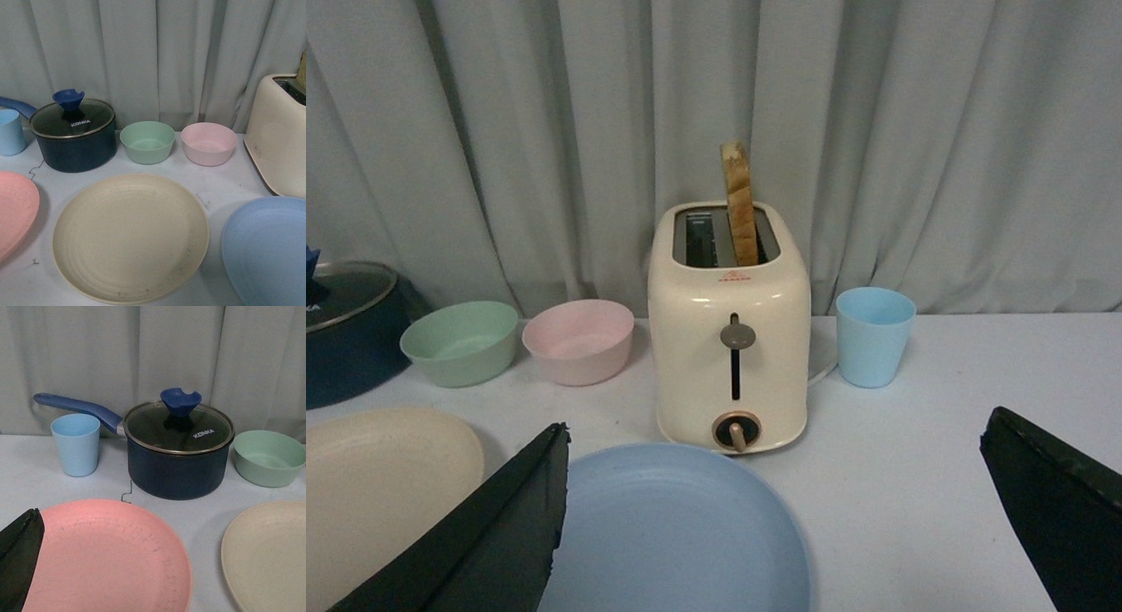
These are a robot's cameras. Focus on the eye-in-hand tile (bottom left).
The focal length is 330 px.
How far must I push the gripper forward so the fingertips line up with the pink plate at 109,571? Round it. Approximately 18 cm.
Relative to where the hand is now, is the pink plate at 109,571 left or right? Left, I think.
